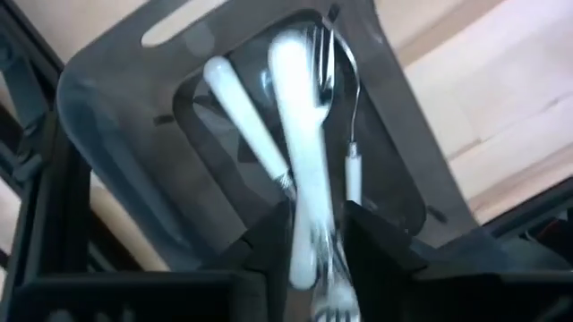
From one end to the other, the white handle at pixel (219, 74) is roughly 3 inches.
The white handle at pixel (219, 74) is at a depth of 7 inches.
